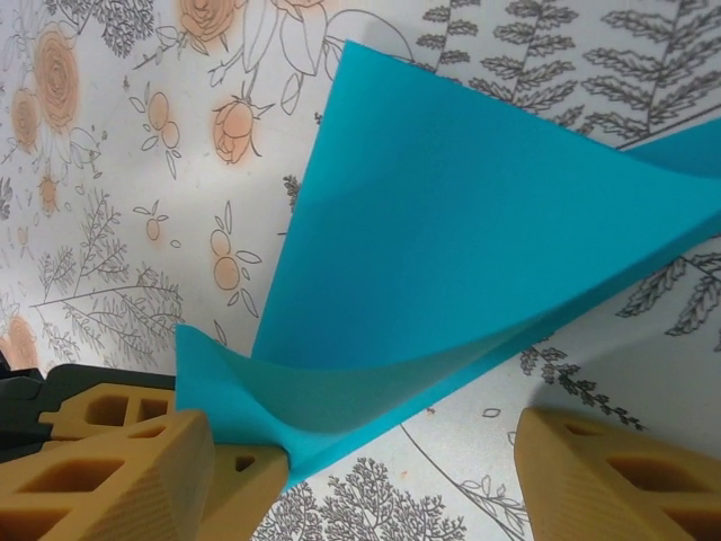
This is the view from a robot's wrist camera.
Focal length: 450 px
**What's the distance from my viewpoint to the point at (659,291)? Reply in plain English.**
Approximately 76mm.

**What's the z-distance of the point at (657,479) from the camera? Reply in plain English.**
Approximately 72mm.

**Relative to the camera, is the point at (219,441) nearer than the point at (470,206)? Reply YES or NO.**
NO

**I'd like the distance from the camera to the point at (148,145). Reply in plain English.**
The depth is 157mm.

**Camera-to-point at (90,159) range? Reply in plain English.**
That's 183mm.

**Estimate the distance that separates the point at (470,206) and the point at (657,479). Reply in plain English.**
About 57mm, straight-line.

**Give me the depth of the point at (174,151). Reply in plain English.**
Around 149mm.

